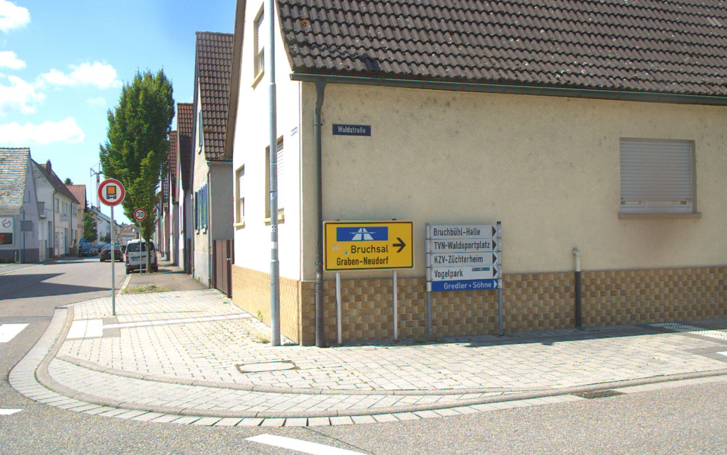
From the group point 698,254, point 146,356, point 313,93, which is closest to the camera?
point 146,356

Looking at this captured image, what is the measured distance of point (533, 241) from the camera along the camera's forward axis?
445 inches

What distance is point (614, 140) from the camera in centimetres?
1188

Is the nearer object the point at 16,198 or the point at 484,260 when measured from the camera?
the point at 484,260

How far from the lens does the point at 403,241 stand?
1033cm

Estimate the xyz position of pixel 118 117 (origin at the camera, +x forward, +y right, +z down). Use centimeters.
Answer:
(3484, -1235, -527)

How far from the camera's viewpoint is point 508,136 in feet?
37.0

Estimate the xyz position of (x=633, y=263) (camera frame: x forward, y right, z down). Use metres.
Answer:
(11.97, 4.67, 0.59)

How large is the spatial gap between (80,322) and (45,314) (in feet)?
8.57

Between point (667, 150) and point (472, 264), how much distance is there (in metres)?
4.46

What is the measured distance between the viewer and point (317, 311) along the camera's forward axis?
1009 cm

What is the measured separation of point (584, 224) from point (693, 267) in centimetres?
238

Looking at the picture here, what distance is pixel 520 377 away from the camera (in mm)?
8005

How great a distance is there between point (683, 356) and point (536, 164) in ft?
12.3

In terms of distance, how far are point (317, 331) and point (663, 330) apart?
5589 millimetres

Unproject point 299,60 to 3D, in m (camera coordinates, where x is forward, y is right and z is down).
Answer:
(9.94, -0.92, -2.29)

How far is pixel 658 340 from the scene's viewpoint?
1022cm

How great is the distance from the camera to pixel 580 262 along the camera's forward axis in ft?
37.7

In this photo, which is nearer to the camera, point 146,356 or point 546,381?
point 546,381

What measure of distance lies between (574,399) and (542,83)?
5595 millimetres

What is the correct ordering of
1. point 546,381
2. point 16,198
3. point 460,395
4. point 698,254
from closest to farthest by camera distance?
point 460,395 < point 546,381 < point 698,254 < point 16,198

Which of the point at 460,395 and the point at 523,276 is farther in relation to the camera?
the point at 523,276

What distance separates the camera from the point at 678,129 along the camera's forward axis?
1231cm
